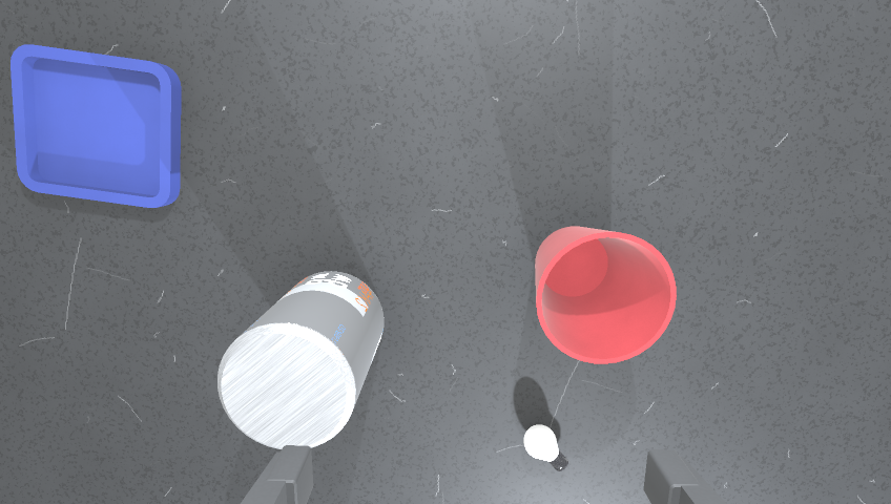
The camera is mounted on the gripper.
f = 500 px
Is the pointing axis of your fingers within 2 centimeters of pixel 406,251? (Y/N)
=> N
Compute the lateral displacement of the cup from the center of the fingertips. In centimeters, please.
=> 10 centimeters right
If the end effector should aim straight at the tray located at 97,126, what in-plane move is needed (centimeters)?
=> 25 centimeters left; 10 centimeters up
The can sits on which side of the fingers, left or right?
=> left
